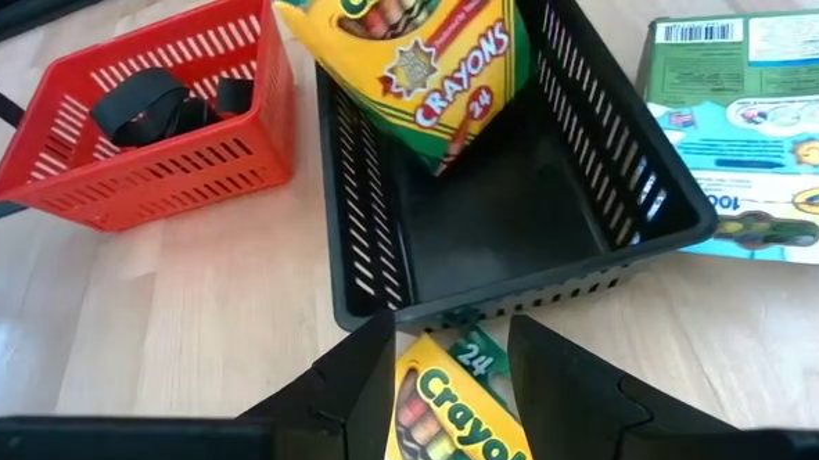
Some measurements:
Operator: Sliding the black basket at <567, 198> straight sideways out of the frame, which way is the longer trip, left or right?
Robot: left
Operator: Suppose you trimmed away the left half of the picture. Would most of the black basket at <567, 198> remain?
Robot: yes
